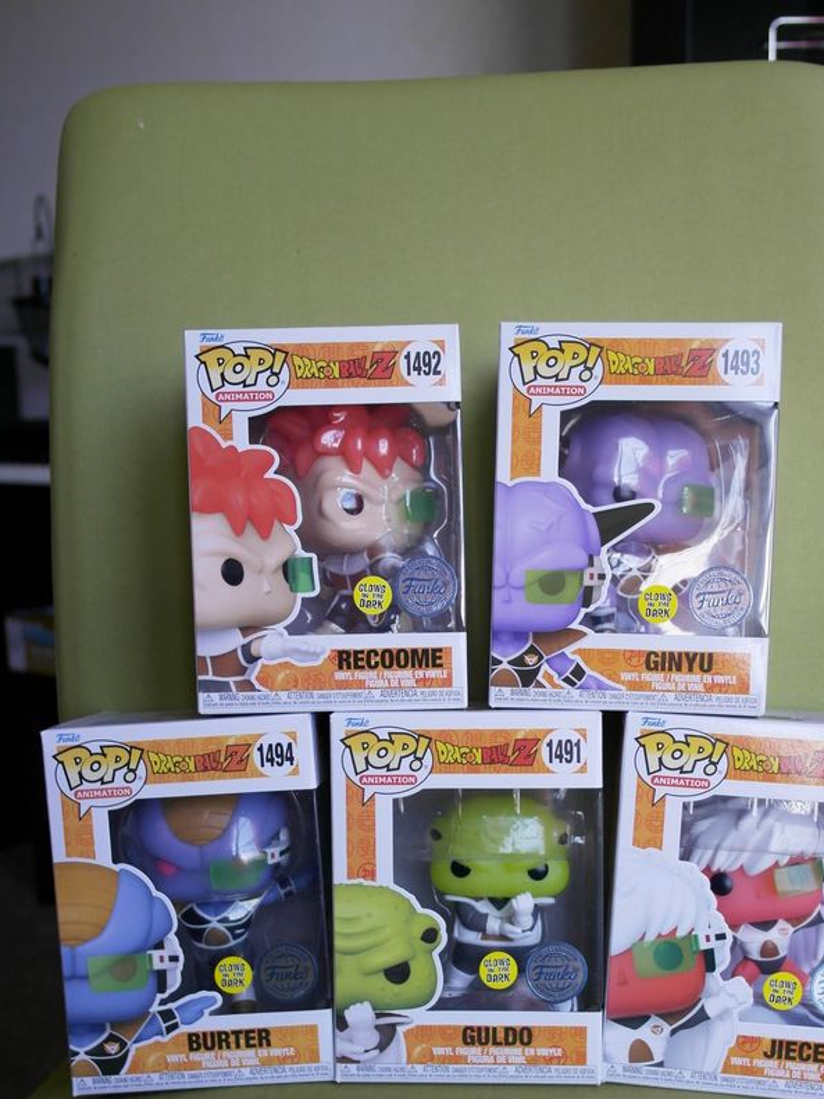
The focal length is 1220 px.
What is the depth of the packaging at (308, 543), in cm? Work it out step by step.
Opposite edges: (327, 327), (327, 710)
Real span ~ 17.6 cm
Apparent span = 710 - 327 = 383 px
Distance = focal length * real span / apparent span = 1220 * 17.6 / 383 = 56.1 cm
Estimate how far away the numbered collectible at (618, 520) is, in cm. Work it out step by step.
Opposite edges: (637, 323), (637, 710)
Real span ~ 17.5 cm
Apparent span = 710 - 323 = 387 px
Distance = focal length * real span / apparent span = 1220 * 17.5 / 387 = 55.2 cm
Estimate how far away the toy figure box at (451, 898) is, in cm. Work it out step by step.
Opposite edges: (465, 711), (465, 1082)
Real span ~ 17.1 cm
Apparent span = 1082 - 711 = 371 px
Distance = focal length * real span / apparent span = 1220 * 17.1 / 371 = 56.2 cm
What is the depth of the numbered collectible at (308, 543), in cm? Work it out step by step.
Opposite edges: (325, 328), (325, 710)
Real span ~ 17.5 cm
Apparent span = 710 - 328 = 382 px
Distance = focal length * real span / apparent span = 1220 * 17.5 / 382 = 55.9 cm
